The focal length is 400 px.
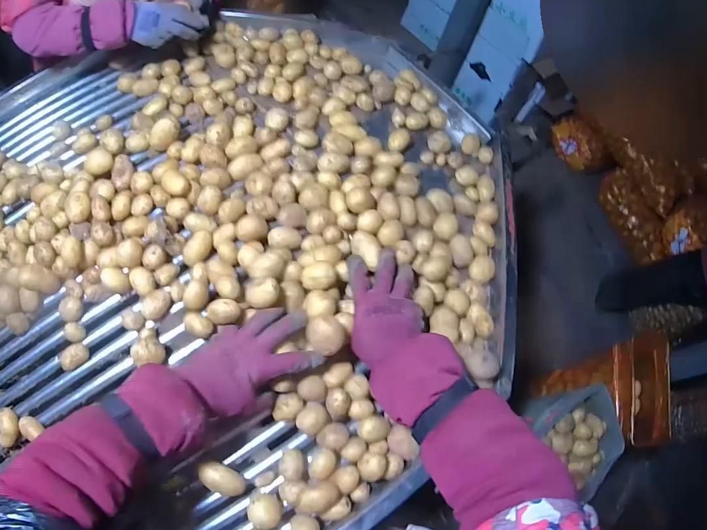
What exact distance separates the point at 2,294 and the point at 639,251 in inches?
81.96

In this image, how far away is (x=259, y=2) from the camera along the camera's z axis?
1022mm

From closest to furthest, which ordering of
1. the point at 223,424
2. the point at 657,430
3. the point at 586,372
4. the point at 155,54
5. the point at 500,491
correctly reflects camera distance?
the point at 500,491 → the point at 223,424 → the point at 155,54 → the point at 657,430 → the point at 586,372

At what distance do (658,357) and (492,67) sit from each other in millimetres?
1188

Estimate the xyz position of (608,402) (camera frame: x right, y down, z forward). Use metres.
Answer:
(0.566, 0.294, 0.713)

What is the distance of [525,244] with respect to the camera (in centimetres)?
160.1

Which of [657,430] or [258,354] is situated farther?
[657,430]

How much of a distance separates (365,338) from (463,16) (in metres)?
1.297

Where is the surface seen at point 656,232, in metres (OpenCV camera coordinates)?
(1.350, -0.149, 1.398)

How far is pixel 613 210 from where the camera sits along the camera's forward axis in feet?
5.050

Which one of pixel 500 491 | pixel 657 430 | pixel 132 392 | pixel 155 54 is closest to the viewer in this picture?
pixel 500 491

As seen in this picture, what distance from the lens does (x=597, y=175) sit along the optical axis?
1.632 m

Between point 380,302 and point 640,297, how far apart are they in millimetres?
1436

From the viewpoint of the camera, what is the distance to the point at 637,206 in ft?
4.755

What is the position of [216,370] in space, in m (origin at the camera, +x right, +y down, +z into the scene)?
(-0.148, 0.115, 0.409)

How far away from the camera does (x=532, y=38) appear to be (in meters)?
1.162

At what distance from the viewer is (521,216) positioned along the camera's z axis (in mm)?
1666

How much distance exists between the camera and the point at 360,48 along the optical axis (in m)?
0.820

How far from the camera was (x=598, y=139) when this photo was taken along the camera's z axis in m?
1.507

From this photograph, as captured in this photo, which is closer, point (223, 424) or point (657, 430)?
point (223, 424)

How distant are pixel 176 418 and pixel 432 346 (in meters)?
0.274

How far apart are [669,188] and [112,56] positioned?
186.0cm

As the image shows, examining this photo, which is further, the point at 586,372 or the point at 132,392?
the point at 586,372
